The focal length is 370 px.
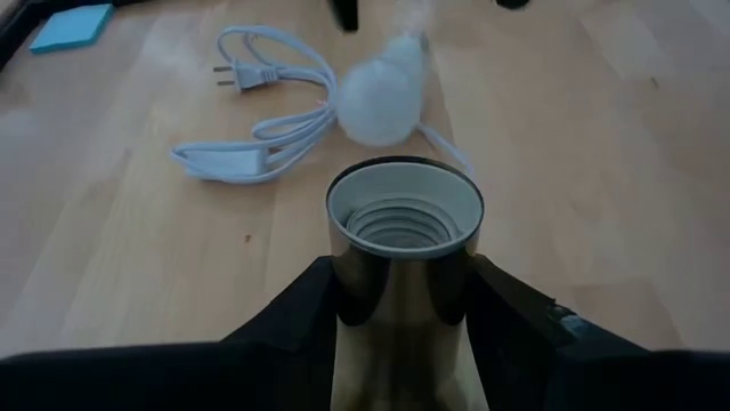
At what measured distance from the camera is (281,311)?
7.1 cm

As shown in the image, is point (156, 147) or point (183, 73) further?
point (183, 73)

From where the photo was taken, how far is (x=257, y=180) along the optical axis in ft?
0.835

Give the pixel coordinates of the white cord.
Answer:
(269,125)

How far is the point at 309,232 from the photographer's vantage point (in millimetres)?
236

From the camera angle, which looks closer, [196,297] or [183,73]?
[196,297]

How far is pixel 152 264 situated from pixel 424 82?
240 millimetres

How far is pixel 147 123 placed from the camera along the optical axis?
318 millimetres

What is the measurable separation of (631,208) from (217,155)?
0.874ft

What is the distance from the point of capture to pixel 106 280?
0.237 m

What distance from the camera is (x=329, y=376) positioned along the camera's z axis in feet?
0.262

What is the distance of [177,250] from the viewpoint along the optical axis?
0.242 m

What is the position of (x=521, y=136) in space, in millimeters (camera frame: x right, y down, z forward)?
(107, -50, 256)

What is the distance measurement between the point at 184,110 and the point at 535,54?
11.85 inches

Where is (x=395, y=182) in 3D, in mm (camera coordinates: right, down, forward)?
(8, -7, 102)

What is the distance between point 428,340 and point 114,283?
230 millimetres

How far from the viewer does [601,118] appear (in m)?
0.255

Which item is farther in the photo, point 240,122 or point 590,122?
point 240,122
